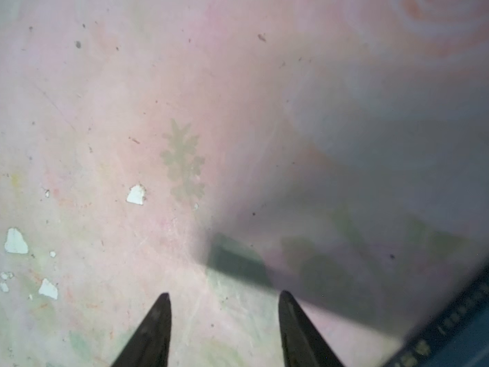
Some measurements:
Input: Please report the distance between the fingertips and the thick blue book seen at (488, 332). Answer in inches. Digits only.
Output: 3.5
